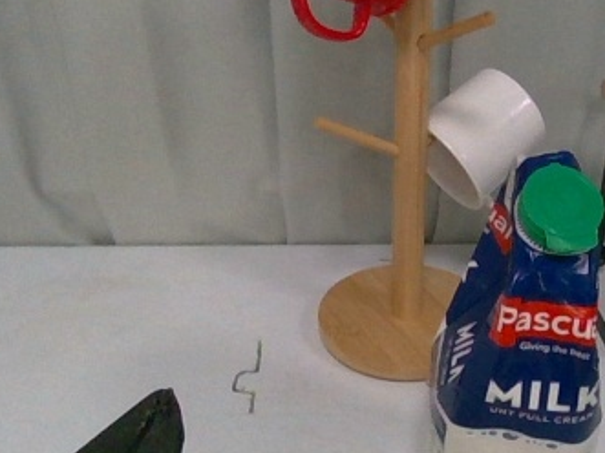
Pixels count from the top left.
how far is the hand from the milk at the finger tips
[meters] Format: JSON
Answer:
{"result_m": 0.179}
